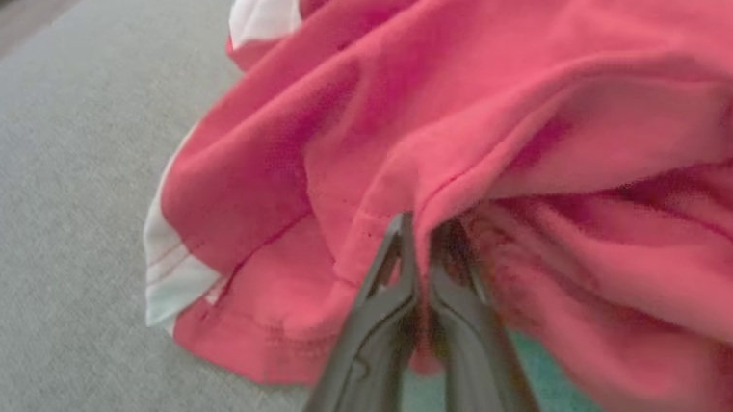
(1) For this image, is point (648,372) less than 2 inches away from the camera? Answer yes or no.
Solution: No.
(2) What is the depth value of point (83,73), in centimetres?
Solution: Around 31 centimetres.
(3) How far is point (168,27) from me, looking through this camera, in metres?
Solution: 0.30 metres from the camera.
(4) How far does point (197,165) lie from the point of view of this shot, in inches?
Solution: That's 6 inches.
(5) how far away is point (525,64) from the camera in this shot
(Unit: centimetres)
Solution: That's 11 centimetres.
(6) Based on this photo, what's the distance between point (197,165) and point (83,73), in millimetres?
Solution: ~218 millimetres
